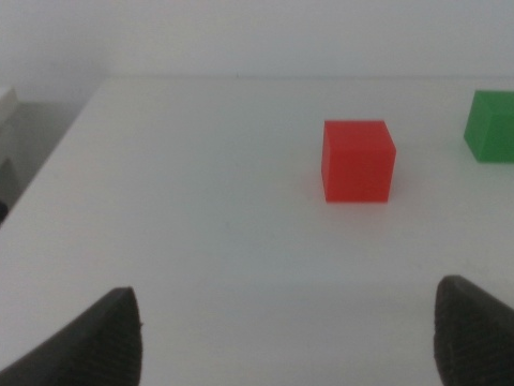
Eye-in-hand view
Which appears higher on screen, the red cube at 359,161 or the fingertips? The red cube at 359,161 is higher in the picture.
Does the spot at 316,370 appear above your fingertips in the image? No.
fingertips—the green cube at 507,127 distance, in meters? About 0.377 m from the green cube at 507,127.
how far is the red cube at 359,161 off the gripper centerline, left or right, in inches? Close to 2.4 in right.
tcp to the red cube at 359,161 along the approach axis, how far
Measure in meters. Still 0.258 m.
